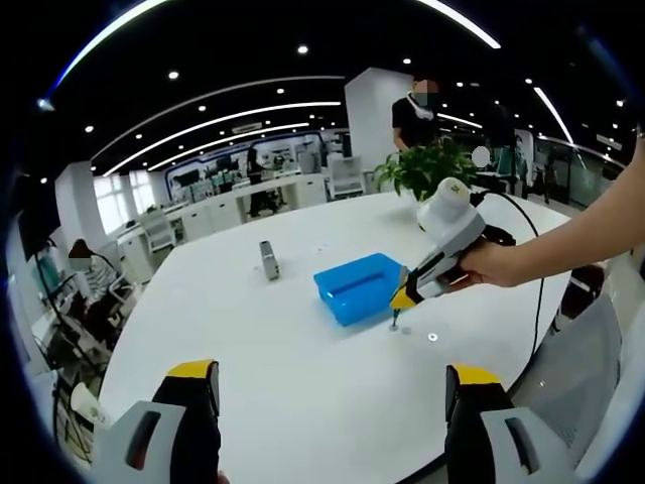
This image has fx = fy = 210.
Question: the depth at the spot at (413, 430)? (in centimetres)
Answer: 18.6 centimetres

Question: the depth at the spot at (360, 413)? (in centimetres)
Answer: 22.0 centimetres

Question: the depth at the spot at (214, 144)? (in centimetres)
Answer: 442.5 centimetres

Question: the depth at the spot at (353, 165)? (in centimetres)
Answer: 286.9 centimetres

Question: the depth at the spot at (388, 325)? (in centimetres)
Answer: 35.4 centimetres

